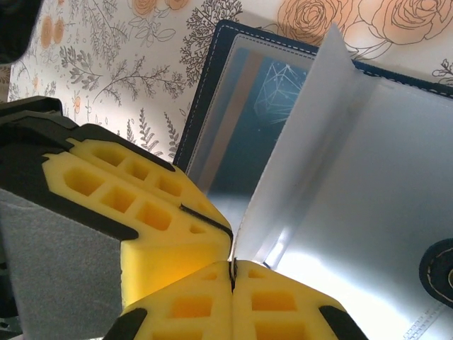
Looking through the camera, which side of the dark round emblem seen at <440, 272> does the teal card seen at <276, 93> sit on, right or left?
left

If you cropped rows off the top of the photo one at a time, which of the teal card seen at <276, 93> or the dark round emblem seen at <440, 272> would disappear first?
the teal card

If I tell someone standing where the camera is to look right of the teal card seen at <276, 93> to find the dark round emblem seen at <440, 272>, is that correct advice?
yes

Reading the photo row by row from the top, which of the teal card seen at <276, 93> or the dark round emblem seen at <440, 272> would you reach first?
the teal card

